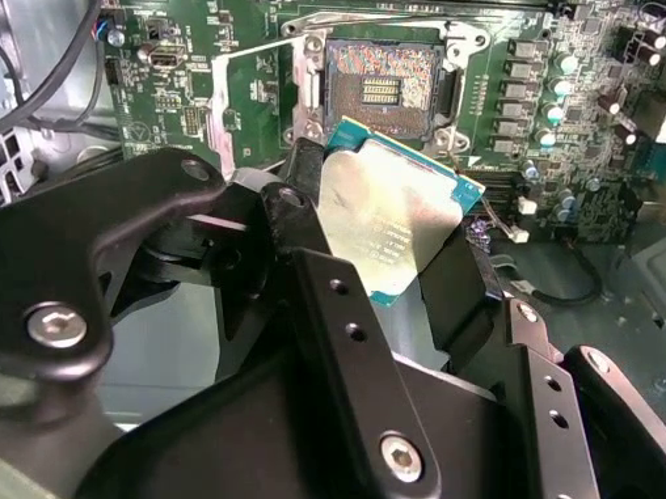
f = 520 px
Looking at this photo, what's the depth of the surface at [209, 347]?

The camera is 24.3cm from the surface at [209, 347].

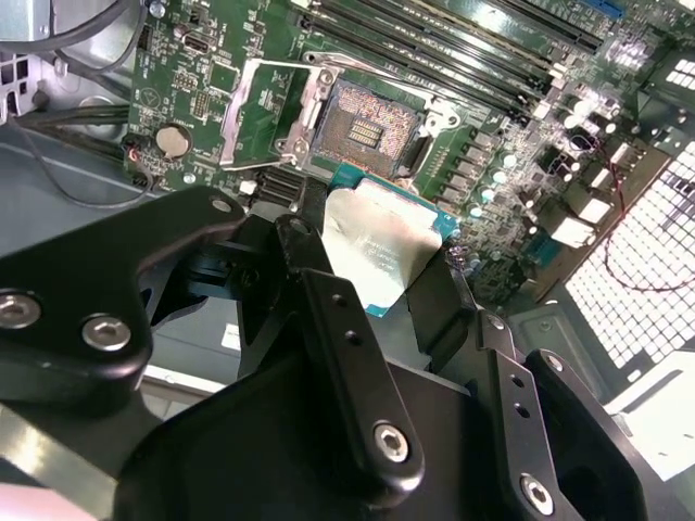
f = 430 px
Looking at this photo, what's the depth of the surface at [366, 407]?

The camera is 6.5cm from the surface at [366, 407].

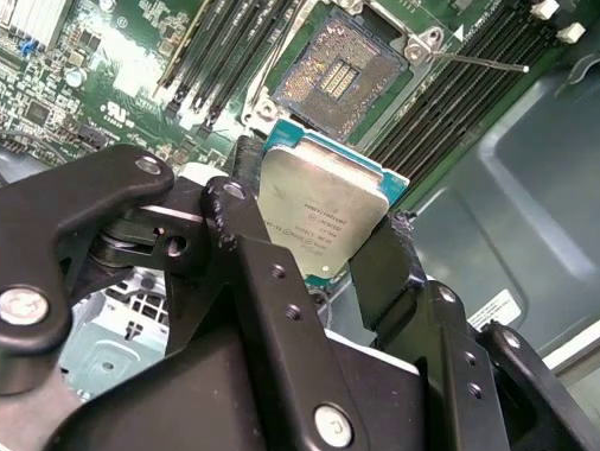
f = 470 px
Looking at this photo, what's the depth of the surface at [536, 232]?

The camera is 21.6cm from the surface at [536, 232].

